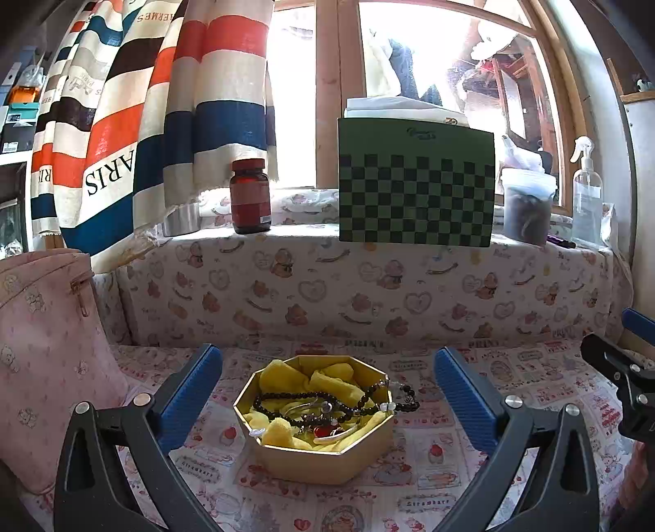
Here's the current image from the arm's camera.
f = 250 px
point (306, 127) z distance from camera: 0.420 metres
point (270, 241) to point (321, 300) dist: 0.097 metres
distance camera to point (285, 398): 0.207 metres
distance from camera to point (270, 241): 0.300 metres
